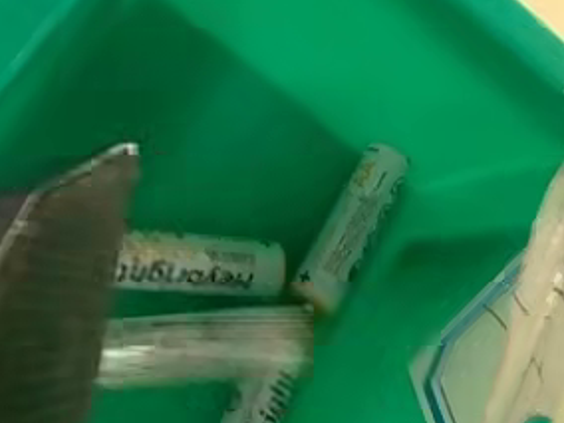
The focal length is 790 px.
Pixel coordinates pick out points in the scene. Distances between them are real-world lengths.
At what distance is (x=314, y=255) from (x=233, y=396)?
0.141 ft

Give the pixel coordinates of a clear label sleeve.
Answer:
[533, 322]

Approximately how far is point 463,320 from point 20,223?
0.127 metres

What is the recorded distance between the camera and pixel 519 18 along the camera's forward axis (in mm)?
161

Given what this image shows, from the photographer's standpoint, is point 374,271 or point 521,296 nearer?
point 521,296

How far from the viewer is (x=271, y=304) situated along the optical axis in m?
0.214

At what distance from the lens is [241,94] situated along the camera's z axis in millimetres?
220

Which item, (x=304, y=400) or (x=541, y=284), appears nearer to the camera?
(x=541, y=284)

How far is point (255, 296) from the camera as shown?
0.212 metres

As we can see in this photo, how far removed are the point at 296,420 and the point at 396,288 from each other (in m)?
0.043

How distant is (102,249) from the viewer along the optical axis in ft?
0.284

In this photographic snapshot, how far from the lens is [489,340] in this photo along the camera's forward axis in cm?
16.3

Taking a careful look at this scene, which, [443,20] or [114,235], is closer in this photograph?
[114,235]

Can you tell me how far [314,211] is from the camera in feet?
0.743

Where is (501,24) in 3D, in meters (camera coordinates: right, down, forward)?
(0.046, -0.039, 0.158)

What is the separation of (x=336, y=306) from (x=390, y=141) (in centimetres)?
4.8

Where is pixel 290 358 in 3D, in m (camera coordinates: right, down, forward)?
(0.002, 0.037, 0.206)

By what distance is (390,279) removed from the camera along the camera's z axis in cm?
21.8
